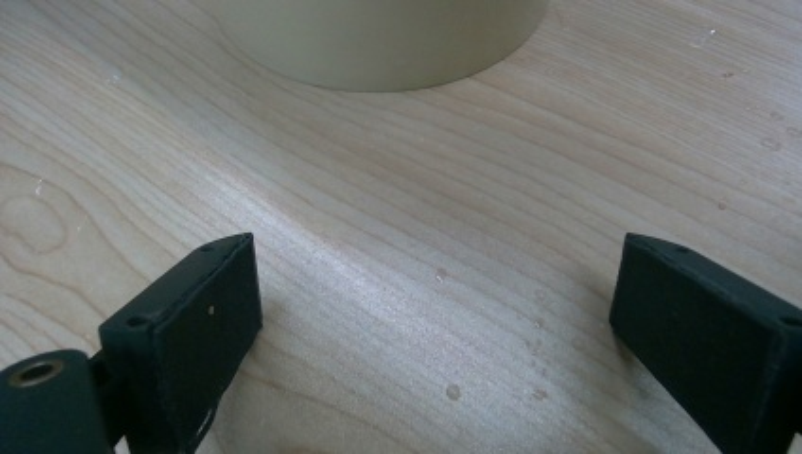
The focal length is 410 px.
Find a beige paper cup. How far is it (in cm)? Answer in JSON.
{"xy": [347, 44], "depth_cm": 12.0}
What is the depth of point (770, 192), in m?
0.117
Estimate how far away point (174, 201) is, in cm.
11.5
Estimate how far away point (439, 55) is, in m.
0.126
